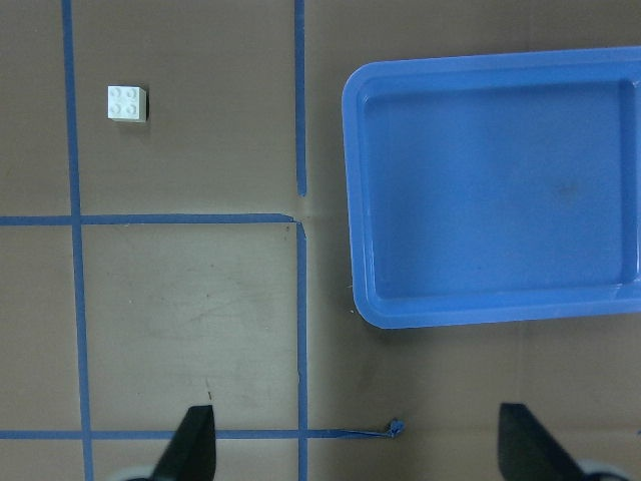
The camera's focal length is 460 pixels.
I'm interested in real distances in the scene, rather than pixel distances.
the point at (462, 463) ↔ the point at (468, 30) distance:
46.8cm
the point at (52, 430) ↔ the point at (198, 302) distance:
22.1cm
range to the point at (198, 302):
50.4cm
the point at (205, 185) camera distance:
49.5cm
